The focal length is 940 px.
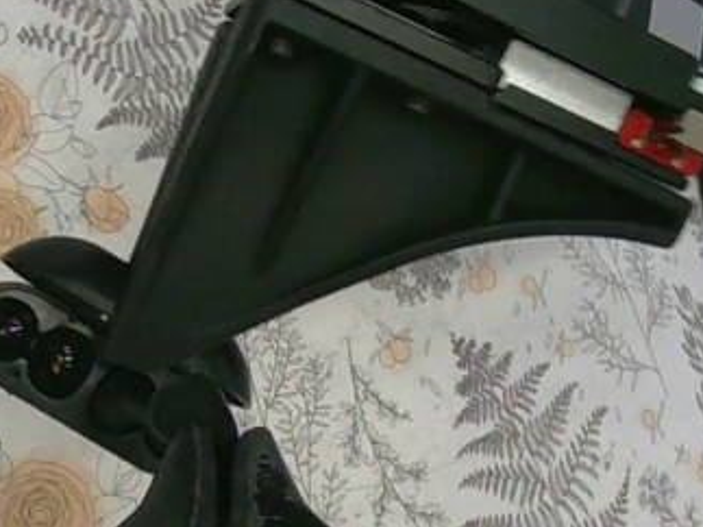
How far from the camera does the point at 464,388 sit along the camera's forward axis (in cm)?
41.5

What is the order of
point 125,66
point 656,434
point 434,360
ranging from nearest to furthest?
point 125,66, point 434,360, point 656,434

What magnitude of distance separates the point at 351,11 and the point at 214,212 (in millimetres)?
48

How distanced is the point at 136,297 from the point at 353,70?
0.06 meters

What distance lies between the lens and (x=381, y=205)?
200 millimetres

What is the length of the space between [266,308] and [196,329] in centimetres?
1.6

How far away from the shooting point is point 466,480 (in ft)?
1.32

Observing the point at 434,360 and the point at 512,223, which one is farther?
the point at 434,360

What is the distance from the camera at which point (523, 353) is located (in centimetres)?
43.6

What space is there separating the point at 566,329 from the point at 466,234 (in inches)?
10.50

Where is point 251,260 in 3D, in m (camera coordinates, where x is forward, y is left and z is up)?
(0.197, 0.021, 0.001)

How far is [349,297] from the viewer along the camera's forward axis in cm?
39.8

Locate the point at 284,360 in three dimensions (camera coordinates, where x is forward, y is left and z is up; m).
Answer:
(0.375, 0.028, -0.039)

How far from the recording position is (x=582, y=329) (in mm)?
457

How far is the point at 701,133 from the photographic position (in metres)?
0.20

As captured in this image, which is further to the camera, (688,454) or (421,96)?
(688,454)

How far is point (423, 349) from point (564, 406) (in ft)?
0.26

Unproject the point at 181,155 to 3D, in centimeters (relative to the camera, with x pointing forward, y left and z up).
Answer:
(19.0, 3.5, 2.2)

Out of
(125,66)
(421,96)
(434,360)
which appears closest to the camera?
(421,96)

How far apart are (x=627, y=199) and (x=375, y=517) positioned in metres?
0.21

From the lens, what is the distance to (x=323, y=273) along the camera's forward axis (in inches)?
7.94

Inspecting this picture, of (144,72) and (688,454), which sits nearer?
(144,72)

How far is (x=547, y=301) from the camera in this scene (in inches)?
17.76
